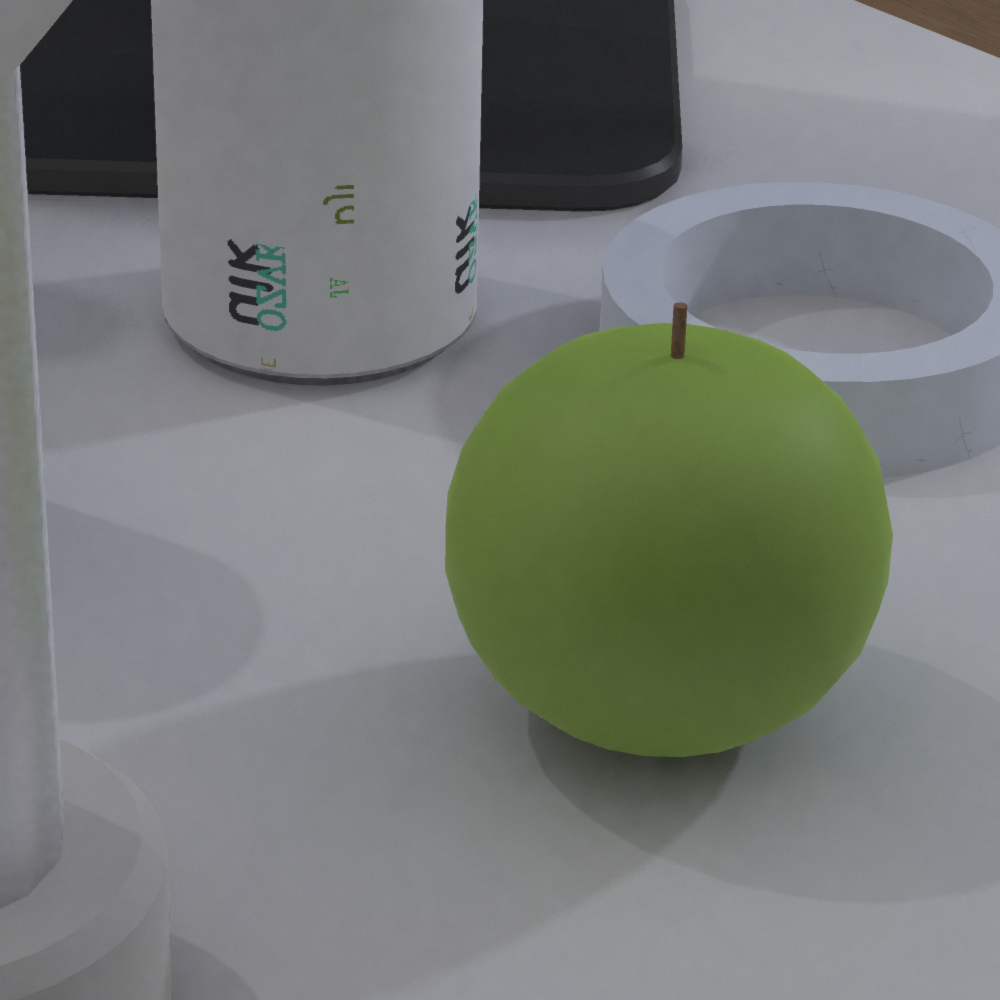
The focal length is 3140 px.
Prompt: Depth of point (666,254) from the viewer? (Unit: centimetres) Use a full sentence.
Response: Point (666,254) has a depth from the camera of 72.7cm.

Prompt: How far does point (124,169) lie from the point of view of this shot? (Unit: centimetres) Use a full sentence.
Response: The depth of point (124,169) is 79.4cm.

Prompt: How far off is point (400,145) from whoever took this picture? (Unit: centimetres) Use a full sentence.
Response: The estimated depth of point (400,145) from the camera is 68.7cm.

